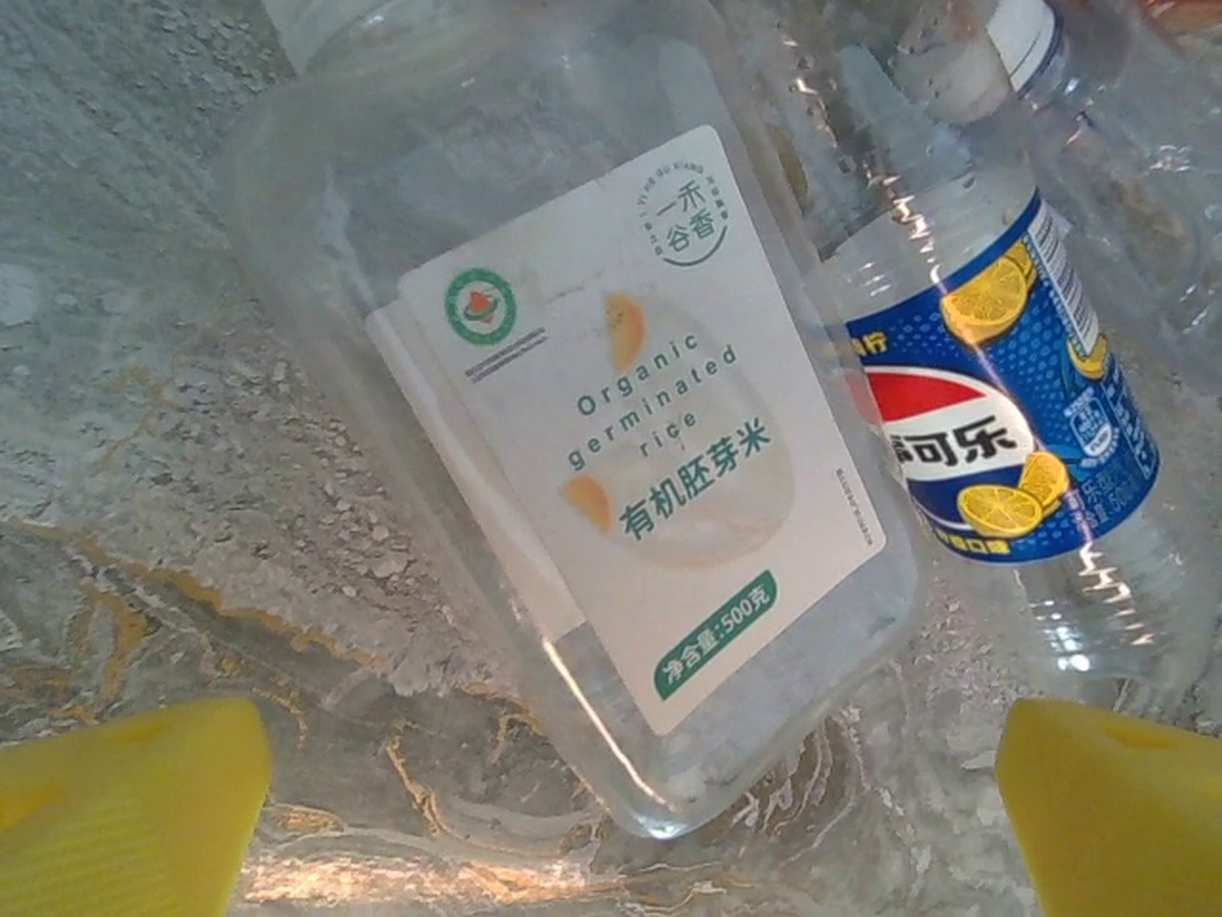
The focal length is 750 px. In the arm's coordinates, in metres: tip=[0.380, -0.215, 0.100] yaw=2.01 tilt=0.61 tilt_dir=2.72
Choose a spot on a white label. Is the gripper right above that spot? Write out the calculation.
White label: at (631, 440)
Going straight down, the gripper lands at: (532, 659)
Error right in the image ≈ 0.016 m
Error up in the image ≈ 0.037 m
Image right, in the arm's axes = (cos(yaw), sin(yaw)) = (cos(2.01), sin(2.01)) = (-0.425, 0.905)
Image up, in the arm's axes = (-sin(yaw), cos(yaw)) = (-0.905, -0.425)
Move = error right × image right + error up × image up = 0.016 × (-0.425, 0.905) + 0.037 × (-0.905, -0.425) = (-0.040, -0.001) m
Target = tip + move = (0.380, -0.215) + (-0.040, -0.001) = (0.340, -0.216) m
Length of the move = √((-0.040)² + (-0.001)²) = 0.040 m
Lined up (within 0.02 m)? 0.040 ≥ 0.02, so no
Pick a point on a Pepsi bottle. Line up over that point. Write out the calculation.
Pepsi bottle: at (1001, 413)
Going straight down, the gripper lands at: (532, 659)
Error right in the image ≈ 0.104 m
Error up in the image ≈ 0.040 m
Image right, in the arm's axes = (cos(yaw), sin(yaw)) = (cos(2.01), sin(2.01)) = (-0.425, 0.905)
Image up, in the arm's axes = (-sin(yaw), cos(yaw)) = (-0.905, -0.425)
Move = error right × image right + error up × image up = 0.104 × (-0.425, 0.905) + 0.040 × (-0.905, -0.425) = (-0.080, 0.077) m
Target = tip + move = (0.380, -0.215) + (-0.080, 0.077) = (0.300, -0.138) m
Length of the move = √((-0.080)² + 0.077²) = 0.111 m
Lined up already (within 0.02 m)? 0.111 ≥ 0.02, so no
